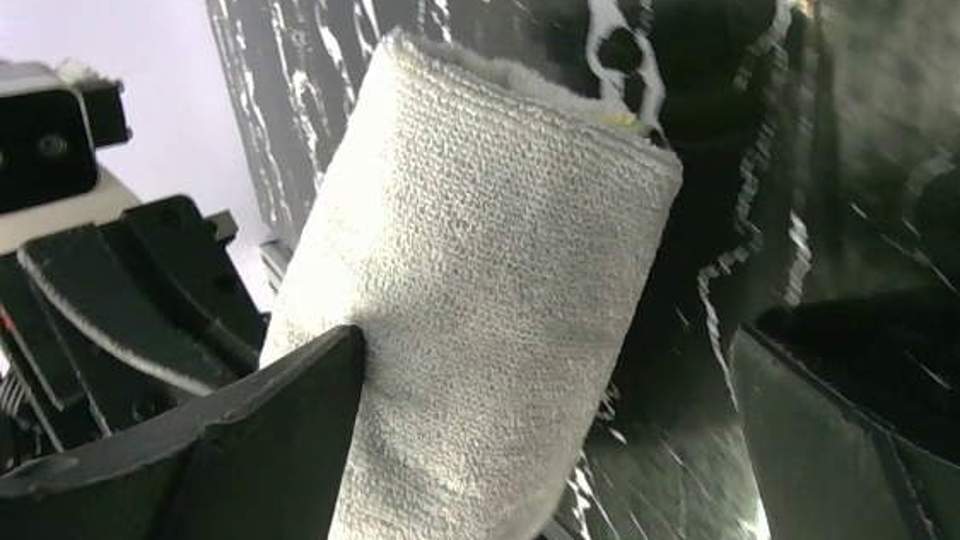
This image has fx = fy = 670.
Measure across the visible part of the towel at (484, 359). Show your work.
Real size ≈ 7.8 cm
Edges: (283, 279), (596, 404)
Size in the image = √((596 - 283)² + (404 - 279)²) = 337 px
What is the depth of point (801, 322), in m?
0.137
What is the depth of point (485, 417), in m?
0.145
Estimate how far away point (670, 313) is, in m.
0.171
